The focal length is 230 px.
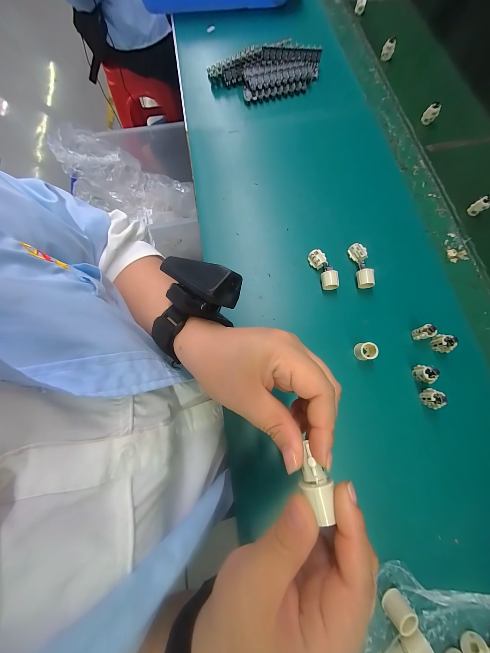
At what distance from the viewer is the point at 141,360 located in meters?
0.169

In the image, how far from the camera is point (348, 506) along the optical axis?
4.80 inches

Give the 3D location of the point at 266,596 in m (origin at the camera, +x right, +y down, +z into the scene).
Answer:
(0.011, 0.142, 0.123)

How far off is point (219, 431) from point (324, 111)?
50.2 centimetres

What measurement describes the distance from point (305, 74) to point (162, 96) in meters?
0.930

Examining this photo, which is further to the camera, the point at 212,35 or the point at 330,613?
the point at 212,35

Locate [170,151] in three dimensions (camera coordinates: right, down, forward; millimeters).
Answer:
(-296, -694, 925)

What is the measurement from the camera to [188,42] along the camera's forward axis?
49.0 centimetres

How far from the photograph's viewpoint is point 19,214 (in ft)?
0.575

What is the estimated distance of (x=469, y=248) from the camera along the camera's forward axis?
31.0 cm

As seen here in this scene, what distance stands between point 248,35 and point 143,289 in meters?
0.625

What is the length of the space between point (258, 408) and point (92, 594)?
12.5cm

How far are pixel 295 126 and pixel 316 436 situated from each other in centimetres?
46.0

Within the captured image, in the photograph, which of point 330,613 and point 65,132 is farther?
point 65,132

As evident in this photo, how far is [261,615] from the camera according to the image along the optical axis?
0.391 ft

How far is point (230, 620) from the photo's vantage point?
125 millimetres

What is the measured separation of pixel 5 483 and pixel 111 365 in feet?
0.239

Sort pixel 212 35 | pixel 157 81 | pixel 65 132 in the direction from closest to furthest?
pixel 212 35 → pixel 65 132 → pixel 157 81

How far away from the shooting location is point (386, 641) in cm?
20.2

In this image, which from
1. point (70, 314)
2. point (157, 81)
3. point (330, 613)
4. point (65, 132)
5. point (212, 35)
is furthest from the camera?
point (157, 81)

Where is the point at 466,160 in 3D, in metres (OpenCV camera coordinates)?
(0.332, -0.250, 0.350)

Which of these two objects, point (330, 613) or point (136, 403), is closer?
point (330, 613)

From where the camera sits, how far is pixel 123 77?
96.0 centimetres
